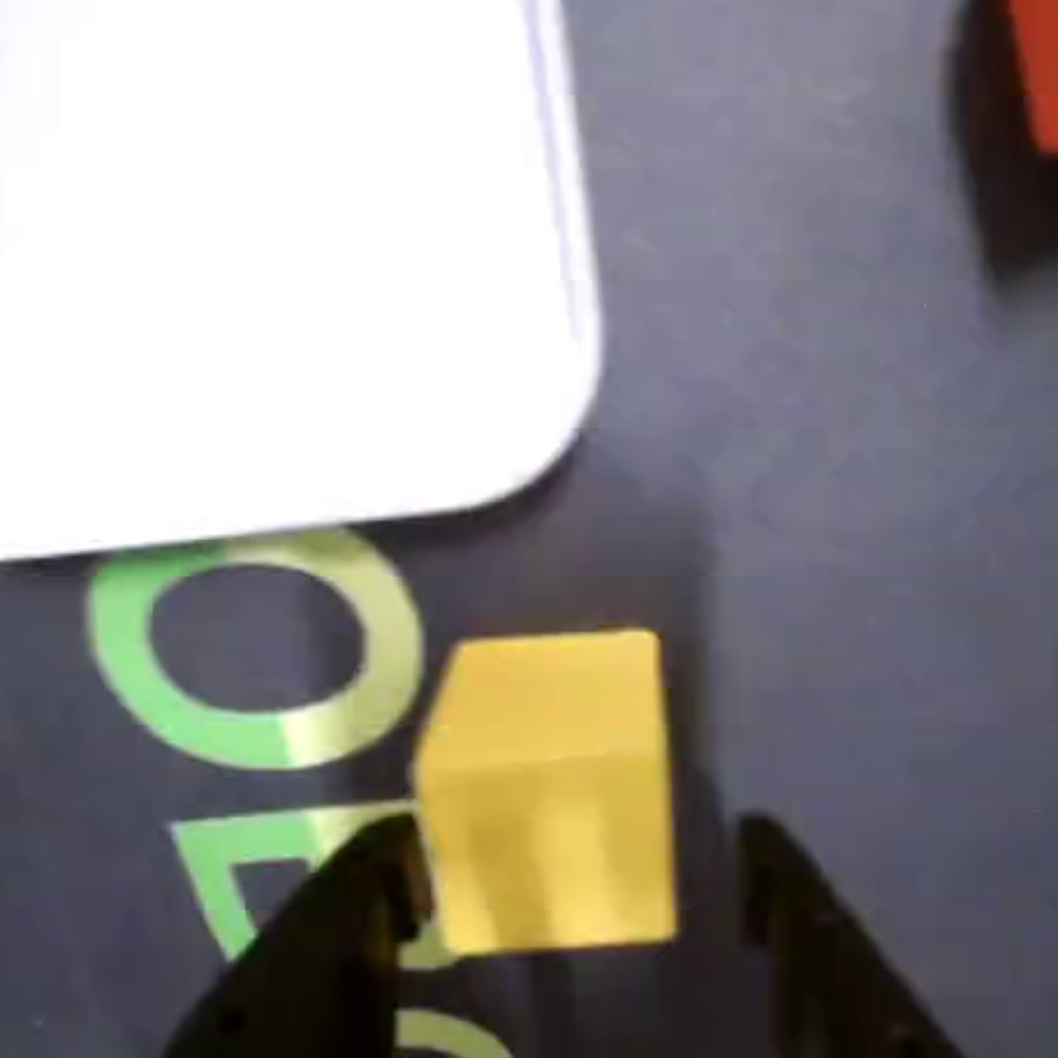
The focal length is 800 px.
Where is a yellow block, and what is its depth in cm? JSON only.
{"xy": [545, 767], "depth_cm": 7.0}
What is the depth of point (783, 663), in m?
0.09
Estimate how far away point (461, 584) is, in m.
0.09
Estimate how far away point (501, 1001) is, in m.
0.12
